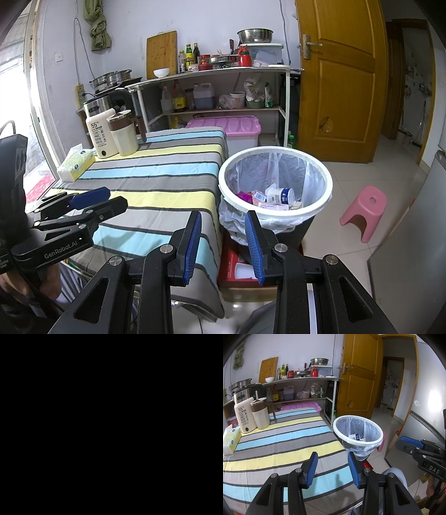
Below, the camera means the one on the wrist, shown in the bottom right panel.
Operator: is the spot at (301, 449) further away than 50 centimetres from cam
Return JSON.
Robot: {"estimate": false}
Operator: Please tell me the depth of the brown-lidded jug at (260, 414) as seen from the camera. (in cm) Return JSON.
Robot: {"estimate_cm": 26.8}
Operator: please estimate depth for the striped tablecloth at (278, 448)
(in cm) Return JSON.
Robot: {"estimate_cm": 23.6}
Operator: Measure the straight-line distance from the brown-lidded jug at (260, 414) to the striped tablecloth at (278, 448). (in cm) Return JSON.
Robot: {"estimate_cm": 19.0}
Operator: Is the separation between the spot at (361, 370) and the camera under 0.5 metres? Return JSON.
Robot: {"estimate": false}
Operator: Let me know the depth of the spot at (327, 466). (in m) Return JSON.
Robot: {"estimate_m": 0.210}
